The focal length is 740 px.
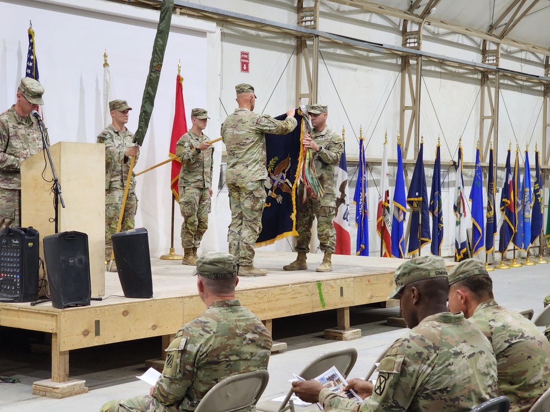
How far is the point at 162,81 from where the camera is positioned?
8.45 m

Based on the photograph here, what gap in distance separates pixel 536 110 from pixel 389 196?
6433mm

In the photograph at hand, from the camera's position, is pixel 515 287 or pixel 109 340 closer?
pixel 109 340

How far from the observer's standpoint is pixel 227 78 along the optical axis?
410 inches

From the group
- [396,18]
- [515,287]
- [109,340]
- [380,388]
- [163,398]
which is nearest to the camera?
[380,388]

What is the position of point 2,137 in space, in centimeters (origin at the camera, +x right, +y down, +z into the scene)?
(-197, -50, 530)

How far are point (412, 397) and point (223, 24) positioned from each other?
341 inches

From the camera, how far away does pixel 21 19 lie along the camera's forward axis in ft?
23.4

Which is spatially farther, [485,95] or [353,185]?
[485,95]

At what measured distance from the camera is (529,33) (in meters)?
16.0

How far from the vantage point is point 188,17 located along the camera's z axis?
872cm

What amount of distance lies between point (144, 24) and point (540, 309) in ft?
18.5

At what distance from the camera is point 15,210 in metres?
5.38

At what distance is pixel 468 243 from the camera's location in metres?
13.4

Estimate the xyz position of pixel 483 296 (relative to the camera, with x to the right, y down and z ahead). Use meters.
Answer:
(0.85, 0.37, 3.00)

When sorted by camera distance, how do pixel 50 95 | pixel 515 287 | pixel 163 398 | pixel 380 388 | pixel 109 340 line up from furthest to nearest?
1. pixel 515 287
2. pixel 50 95
3. pixel 109 340
4. pixel 163 398
5. pixel 380 388

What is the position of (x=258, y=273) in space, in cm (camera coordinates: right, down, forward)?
(-14, 60, 653)

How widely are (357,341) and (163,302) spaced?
2225 mm

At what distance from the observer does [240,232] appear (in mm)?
6371

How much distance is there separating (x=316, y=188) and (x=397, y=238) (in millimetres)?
5421

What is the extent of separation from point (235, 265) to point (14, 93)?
487cm

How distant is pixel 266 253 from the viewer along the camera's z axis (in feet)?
30.7

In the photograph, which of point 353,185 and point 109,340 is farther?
point 353,185
